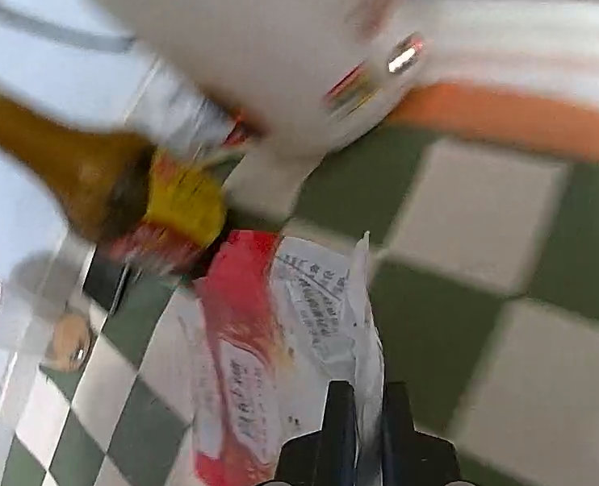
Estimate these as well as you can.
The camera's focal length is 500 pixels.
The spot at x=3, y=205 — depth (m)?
roughly 0.461 m
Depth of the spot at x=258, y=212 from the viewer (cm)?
roughly 30.5 cm
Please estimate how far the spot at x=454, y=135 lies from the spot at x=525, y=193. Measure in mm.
roughly 54 mm
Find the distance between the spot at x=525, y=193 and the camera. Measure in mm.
roughly 206 mm
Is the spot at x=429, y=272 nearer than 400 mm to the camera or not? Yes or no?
yes
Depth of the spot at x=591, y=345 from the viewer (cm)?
roughly 16.4 cm
